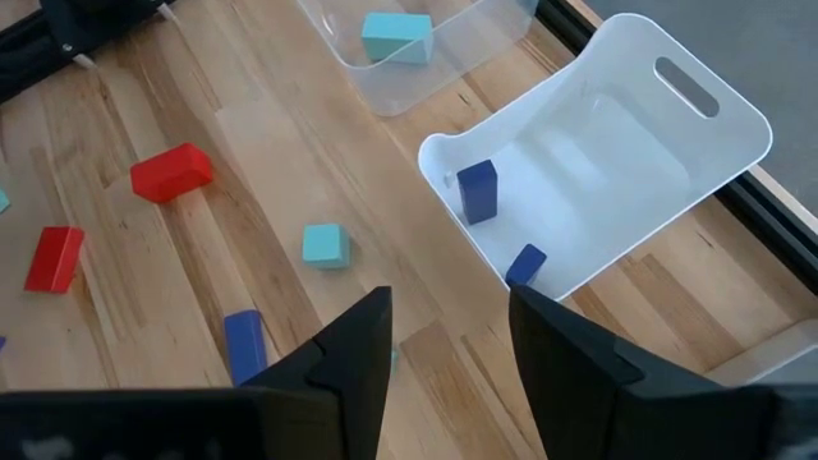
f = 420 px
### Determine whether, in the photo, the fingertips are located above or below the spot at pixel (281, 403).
above

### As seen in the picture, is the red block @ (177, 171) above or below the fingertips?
above

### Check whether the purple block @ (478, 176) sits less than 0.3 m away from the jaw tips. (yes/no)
yes

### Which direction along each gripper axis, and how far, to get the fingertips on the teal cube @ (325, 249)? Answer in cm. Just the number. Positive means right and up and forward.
-8.4, -7.3, 20.6

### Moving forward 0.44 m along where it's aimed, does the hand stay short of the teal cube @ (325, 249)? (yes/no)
no

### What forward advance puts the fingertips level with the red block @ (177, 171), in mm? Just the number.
271

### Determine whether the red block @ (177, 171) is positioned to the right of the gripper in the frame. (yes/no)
no

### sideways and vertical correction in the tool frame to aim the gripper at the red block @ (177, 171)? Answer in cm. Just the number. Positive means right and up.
-22.8, -2.4

